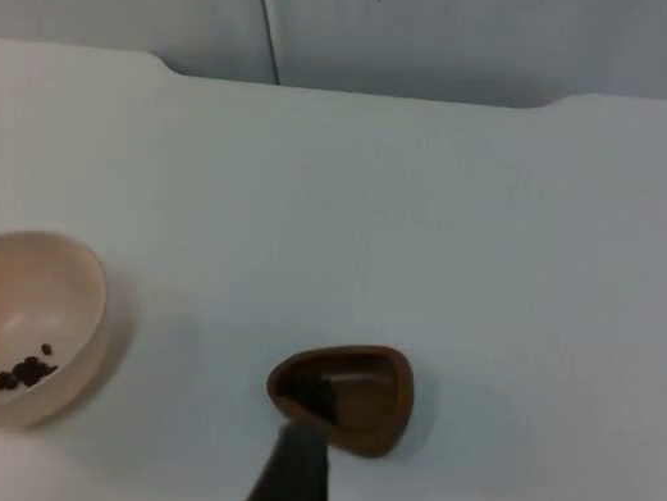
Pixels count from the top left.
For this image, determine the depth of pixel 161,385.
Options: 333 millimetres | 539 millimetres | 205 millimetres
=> 539 millimetres
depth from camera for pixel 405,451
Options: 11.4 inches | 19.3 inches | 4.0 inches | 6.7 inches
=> 19.3 inches
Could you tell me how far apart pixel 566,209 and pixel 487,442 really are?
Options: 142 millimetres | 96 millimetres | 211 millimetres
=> 211 millimetres
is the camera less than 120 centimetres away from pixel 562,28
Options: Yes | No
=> Yes
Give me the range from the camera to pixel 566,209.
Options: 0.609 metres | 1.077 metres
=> 0.609 metres
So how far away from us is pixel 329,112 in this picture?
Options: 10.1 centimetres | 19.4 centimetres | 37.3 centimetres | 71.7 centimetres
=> 71.7 centimetres
